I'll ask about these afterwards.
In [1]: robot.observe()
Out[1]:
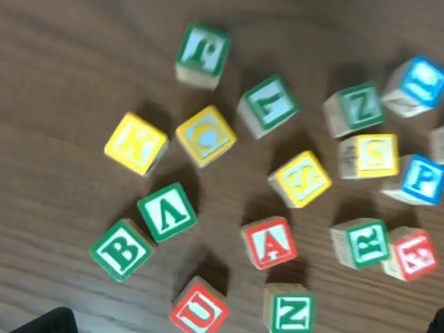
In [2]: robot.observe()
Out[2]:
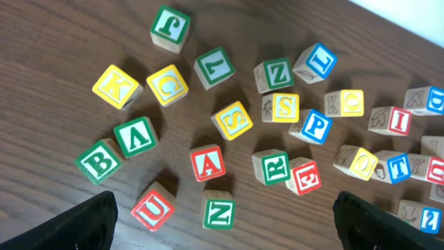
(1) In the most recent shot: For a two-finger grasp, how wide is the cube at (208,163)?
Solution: 3 centimeters.
